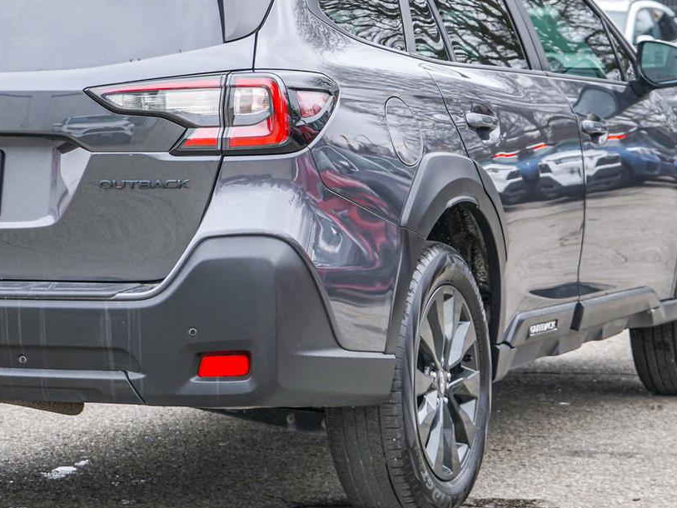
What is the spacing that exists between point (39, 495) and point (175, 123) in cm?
158

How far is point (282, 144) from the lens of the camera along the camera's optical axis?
475 cm

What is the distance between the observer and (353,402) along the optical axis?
4.97 meters

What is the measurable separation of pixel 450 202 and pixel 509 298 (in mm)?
666

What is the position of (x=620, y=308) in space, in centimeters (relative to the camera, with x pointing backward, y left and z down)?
(-681, -98, 19)

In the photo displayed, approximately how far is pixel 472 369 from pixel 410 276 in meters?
0.59

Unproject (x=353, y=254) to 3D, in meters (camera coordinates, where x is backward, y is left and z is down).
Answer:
(-4.93, -0.04, 0.00)

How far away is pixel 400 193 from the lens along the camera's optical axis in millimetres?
5117

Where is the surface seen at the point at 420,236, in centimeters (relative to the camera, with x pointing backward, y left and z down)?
(-520, -22, -5)

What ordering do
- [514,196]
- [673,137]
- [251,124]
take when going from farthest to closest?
[673,137] > [514,196] > [251,124]

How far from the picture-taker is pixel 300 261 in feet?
15.6

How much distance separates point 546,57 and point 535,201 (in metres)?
0.67

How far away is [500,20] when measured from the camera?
627 cm

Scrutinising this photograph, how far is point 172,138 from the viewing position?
4.72 m

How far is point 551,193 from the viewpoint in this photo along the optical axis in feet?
20.2

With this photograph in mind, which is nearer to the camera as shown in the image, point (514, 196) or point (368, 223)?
point (368, 223)

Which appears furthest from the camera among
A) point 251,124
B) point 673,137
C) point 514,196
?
point 673,137

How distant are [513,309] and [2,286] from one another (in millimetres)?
1809

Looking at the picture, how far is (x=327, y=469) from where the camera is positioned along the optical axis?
20.5 ft

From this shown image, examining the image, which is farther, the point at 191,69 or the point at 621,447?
the point at 621,447

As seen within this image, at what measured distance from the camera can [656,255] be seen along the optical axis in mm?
7113

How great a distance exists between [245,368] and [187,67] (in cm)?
76

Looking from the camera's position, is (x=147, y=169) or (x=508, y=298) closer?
(x=147, y=169)
